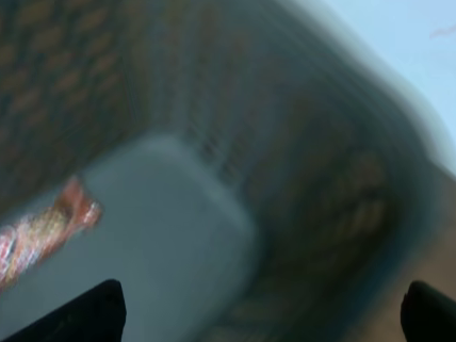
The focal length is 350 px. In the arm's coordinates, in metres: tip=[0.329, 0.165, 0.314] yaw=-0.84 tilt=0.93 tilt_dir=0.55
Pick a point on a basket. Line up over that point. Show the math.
Basket: pixel (78, 74)
Going straight down, the gripper lands at: (191, 330)
Gap right in the image ≈ -0.123 m
Gap up in the image ≈ 0.197 m
Image right, in the arm's axes = (cos(yaw), sin(yaw)) = (cos(-0.84), sin(-0.84)) = (0.667, -0.745)
Image up, in the arm's axes = (-sin(yaw), cos(yaw)) = (0.745, 0.667)
Move = gap right × image right + gap up × image up = -0.123 × (0.667, -0.745) + 0.197 × (0.745, 0.667) = (0.065, 0.223) m
Target = tip + move = (0.329, 0.165) + (0.065, 0.223) = (0.394, 0.388) m
Length of the move = √(0.065² + 0.223²) = 0.232 m
Lined up to begin with (within 0.02 m)? 0.232 ≥ 0.02, so no
